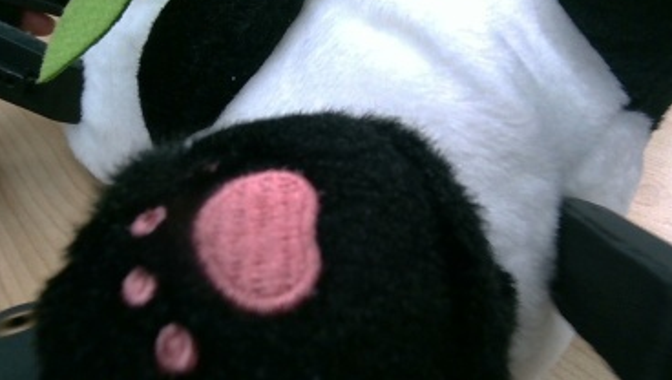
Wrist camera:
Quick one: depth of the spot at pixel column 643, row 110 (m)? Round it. Roughly 0.09 m.
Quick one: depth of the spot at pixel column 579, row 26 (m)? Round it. Roughly 0.08 m.
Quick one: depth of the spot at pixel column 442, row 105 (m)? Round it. Roughly 0.07 m.
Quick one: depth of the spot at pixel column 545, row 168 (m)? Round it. Roughly 0.07 m.
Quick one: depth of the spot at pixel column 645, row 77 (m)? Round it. Roughly 0.08 m.
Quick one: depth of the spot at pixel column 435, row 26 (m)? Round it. Roughly 0.07 m.
